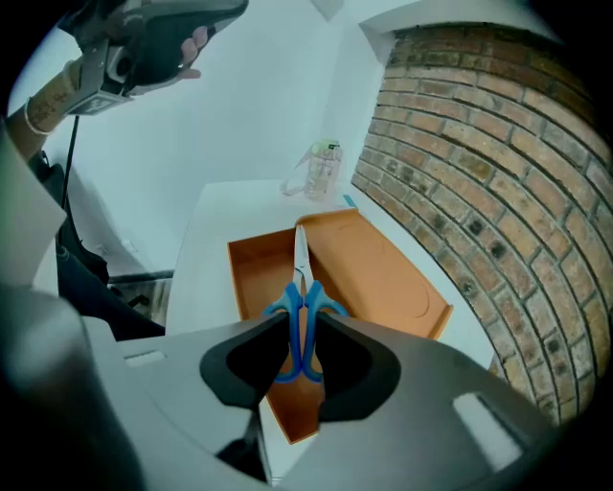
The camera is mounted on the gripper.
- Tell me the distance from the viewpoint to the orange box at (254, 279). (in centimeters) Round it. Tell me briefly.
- Approximately 22 cm.
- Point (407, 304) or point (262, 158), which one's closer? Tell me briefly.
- Point (407, 304).
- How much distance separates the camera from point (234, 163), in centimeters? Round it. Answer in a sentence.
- I'd say 47 cm.
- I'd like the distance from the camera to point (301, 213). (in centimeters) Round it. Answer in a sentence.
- I'd say 38 cm.
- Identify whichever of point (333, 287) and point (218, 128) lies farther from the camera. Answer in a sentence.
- Point (218, 128) is deeper.
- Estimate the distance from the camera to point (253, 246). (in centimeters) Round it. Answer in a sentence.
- Point (253, 246) sits about 23 cm away.
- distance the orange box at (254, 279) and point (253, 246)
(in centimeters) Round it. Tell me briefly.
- About 5 cm.
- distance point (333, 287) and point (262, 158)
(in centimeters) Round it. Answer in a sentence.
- My estimate is 53 cm.
